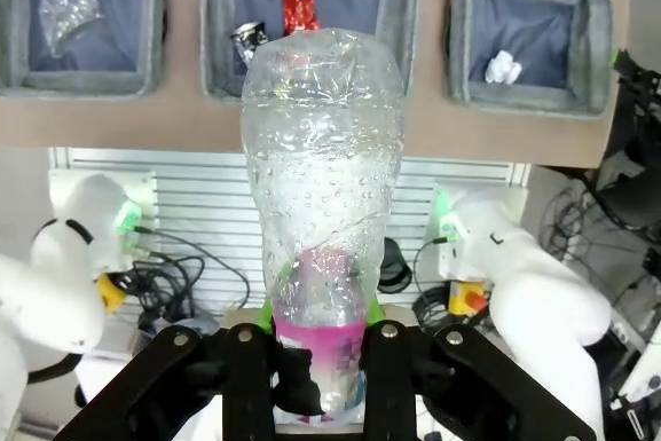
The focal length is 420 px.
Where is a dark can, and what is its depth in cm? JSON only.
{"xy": [250, 36], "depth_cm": 54.2}
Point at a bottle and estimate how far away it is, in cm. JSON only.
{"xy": [323, 91], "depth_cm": 9.9}
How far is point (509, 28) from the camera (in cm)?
59.0
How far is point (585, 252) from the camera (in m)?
1.784
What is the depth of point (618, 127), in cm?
118.4
